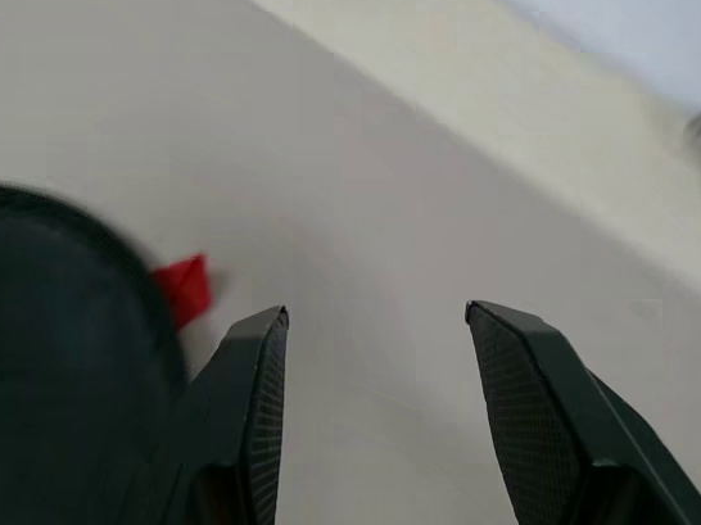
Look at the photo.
Tell me the distance between the spot at 571,413 and the spot at 158,272.
(a) 421 mm (b) 201 mm (c) 96 mm
-> (b)
Tell me the distance between the spot at 473,318 and the spot at 184,312.
(a) 78 mm (b) 153 mm
-> (b)
Tell me the distance between the spot at 221,276 and the spot at 556,401.
(a) 385 mm (b) 94 mm (c) 190 mm (d) 780 mm
-> (c)
